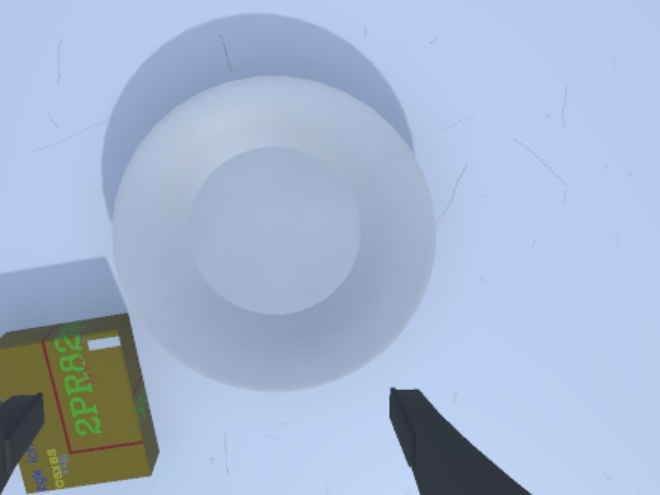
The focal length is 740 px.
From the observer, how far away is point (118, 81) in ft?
1.053

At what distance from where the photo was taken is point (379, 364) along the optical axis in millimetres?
358

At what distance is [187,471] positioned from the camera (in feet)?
1.206

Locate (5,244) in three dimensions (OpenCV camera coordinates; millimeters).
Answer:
(-151, -1, 336)

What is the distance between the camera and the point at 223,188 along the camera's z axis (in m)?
0.331

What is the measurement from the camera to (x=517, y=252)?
34.8cm

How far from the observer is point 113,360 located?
327mm

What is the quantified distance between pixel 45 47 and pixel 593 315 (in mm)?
277

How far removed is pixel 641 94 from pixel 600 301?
0.095 metres

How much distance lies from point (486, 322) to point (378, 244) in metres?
0.066

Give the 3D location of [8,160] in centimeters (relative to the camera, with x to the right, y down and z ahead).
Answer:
(-14.6, -4.0, 32.7)

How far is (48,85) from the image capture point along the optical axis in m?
0.320

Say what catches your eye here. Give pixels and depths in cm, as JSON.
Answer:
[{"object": "plate", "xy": [274, 233], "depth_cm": 33.7}, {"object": "box", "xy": [80, 402], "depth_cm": 33.1}]

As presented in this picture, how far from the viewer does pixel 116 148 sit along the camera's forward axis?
0.328 m
